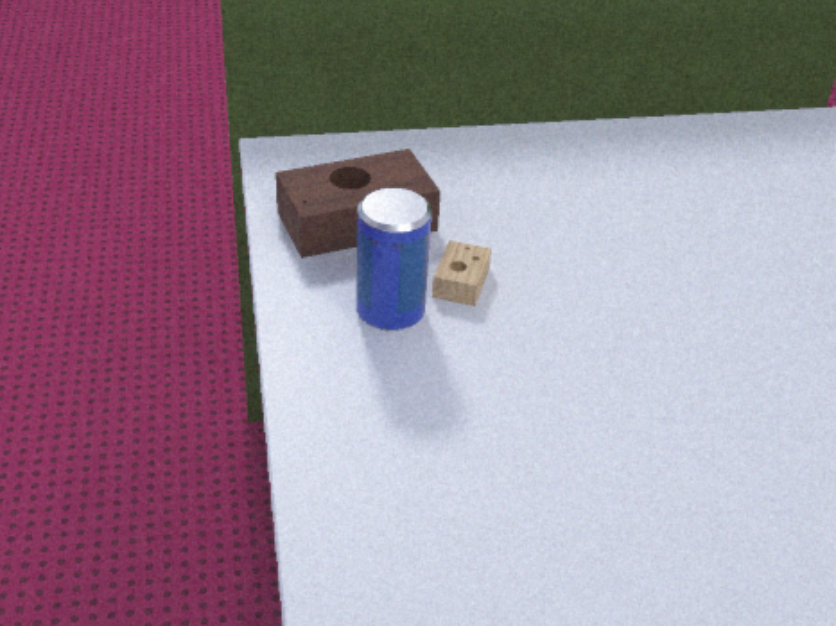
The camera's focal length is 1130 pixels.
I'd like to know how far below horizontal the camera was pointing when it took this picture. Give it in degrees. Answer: 40°
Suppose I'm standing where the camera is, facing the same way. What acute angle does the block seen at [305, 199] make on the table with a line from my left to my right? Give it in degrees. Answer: 22°
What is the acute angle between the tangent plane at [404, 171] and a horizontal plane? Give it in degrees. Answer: 0°
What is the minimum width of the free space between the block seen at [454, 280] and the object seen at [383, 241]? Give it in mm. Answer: 13 mm
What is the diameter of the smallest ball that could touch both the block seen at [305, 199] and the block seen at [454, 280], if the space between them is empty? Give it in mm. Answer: 50 mm
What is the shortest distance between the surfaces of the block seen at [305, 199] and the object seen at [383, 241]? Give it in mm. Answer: 74 mm
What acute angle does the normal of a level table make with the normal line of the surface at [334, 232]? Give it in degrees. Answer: 90°
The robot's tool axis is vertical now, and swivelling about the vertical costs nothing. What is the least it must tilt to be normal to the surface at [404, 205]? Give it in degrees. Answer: 0°
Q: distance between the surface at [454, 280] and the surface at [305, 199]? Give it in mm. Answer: 177 mm
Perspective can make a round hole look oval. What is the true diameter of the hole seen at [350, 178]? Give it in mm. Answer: 43 mm
